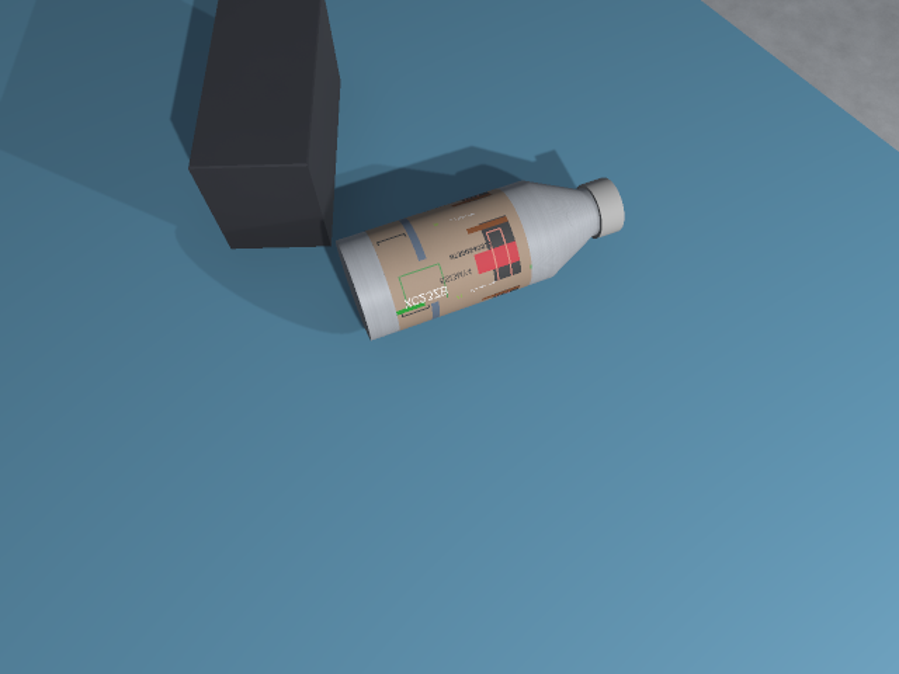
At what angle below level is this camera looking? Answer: 64 deg
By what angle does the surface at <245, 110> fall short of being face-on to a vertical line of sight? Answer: 0 deg
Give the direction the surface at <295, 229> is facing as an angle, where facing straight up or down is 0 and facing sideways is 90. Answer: 90 deg
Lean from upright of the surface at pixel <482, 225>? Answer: 82 deg
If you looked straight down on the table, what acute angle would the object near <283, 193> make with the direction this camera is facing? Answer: 1 deg
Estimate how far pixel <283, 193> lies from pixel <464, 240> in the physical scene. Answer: 0.096 metres
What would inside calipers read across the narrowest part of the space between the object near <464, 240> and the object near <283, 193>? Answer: 0.021 metres
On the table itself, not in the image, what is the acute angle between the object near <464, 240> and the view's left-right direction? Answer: 22 deg
